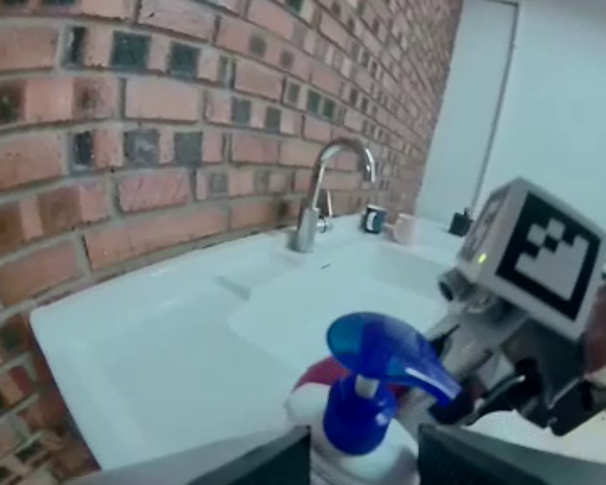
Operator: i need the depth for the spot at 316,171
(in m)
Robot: Its depth is about 0.555 m.
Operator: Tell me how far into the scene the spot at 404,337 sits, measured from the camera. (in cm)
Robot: Approximately 7.1 cm.
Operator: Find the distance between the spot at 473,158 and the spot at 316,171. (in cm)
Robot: Close to 142.8 cm.
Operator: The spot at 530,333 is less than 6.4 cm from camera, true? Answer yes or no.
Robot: No
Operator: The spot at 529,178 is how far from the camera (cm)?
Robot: The depth is 124.7 cm.
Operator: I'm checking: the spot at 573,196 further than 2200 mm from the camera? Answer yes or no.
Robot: No
